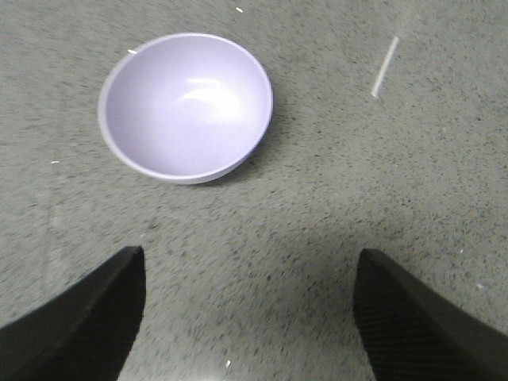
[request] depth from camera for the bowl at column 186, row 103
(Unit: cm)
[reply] 36.0 centimetres
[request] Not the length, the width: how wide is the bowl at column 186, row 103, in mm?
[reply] 135 millimetres
